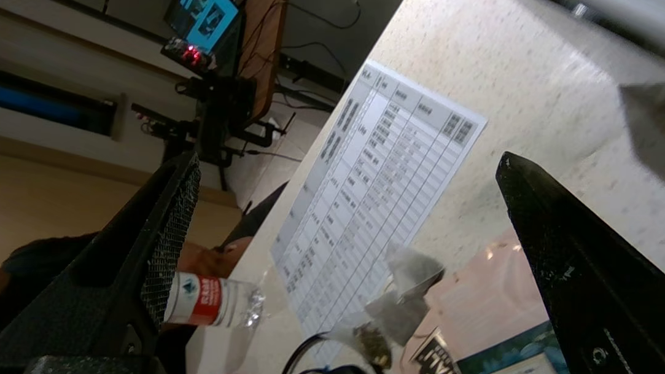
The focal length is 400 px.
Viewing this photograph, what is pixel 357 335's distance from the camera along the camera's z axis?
358mm

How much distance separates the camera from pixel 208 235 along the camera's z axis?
2837mm

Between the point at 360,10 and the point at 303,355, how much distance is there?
1.612 m

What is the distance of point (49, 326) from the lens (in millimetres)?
65

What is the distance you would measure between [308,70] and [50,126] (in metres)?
2.764

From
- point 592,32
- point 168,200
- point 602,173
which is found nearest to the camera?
point 168,200

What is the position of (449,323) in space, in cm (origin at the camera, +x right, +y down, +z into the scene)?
(8.3, 9.8, 29.0)

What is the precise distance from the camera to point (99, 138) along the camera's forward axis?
3.333m

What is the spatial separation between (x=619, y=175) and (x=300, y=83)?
4.340 feet

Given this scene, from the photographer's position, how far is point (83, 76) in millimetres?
3500

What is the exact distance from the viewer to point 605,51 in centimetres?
26.0

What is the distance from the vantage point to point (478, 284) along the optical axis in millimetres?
282

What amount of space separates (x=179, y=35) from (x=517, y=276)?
4.841ft

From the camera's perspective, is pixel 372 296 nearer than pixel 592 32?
No

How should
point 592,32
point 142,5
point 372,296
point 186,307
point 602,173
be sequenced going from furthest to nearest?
1. point 142,5
2. point 186,307
3. point 372,296
4. point 592,32
5. point 602,173

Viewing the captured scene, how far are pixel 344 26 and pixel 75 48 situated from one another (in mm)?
2785

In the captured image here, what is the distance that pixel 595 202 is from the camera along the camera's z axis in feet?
0.795

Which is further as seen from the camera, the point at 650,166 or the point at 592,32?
the point at 592,32

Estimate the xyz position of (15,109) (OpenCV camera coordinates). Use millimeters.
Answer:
(-2587, -631, 3132)

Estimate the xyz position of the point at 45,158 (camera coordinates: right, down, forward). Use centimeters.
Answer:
(-199.7, -20.1, 268.9)

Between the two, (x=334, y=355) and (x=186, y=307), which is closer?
(x=334, y=355)

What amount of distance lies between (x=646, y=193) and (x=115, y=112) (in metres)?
4.165

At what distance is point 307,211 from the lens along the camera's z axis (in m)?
0.514
